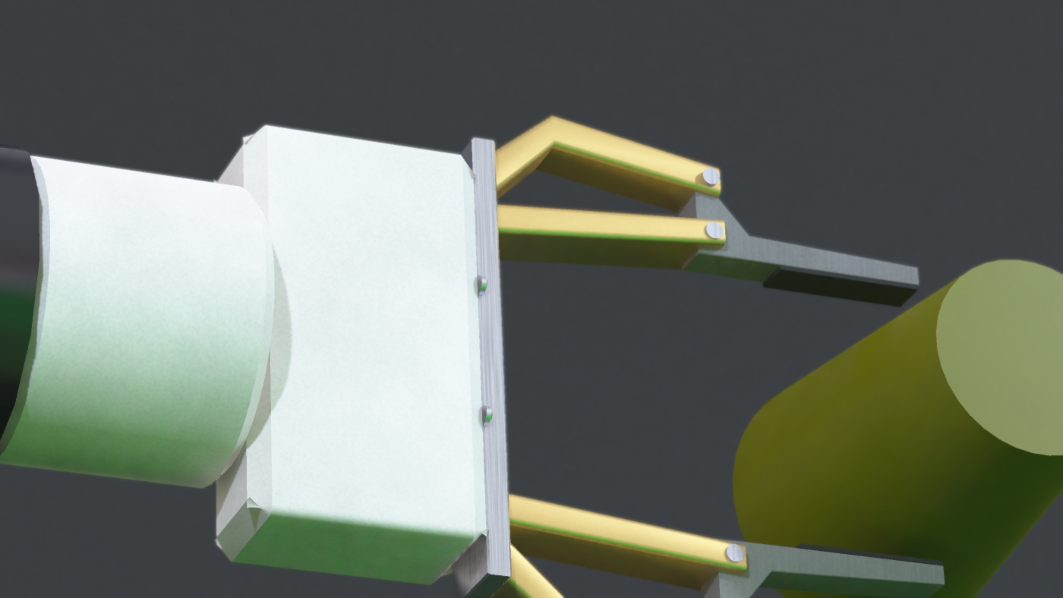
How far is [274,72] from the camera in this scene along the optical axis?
1.845 m

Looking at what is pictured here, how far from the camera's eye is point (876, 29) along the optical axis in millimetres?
2075

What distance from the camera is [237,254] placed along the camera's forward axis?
1001 millimetres

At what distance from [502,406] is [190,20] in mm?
842

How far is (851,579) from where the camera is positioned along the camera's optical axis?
106.2 centimetres

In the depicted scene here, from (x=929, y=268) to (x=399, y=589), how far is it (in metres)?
0.411

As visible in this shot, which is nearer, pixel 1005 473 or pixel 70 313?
pixel 70 313

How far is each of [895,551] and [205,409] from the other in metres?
0.188

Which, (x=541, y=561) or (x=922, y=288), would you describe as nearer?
(x=541, y=561)

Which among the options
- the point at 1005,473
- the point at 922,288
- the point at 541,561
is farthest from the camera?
the point at 922,288

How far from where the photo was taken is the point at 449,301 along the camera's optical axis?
1.040 meters

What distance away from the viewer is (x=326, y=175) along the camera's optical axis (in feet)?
3.420

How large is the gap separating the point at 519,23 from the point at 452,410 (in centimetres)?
94.1

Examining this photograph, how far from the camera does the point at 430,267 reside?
3.419ft

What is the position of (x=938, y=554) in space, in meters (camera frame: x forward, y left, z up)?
(1.083, -0.099, -0.062)

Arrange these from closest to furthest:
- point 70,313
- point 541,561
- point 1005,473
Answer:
point 70,313 < point 1005,473 < point 541,561

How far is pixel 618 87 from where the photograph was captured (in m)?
1.939

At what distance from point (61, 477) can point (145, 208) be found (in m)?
0.572

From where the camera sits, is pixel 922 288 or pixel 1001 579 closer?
pixel 1001 579

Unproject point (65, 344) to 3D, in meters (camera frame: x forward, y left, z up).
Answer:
(0.983, 0.103, -0.010)

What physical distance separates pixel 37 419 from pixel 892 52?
111.5 cm

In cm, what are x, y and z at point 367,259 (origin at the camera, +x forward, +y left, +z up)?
(103.7, 3.8, 0.9)

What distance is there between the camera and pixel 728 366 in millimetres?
1780
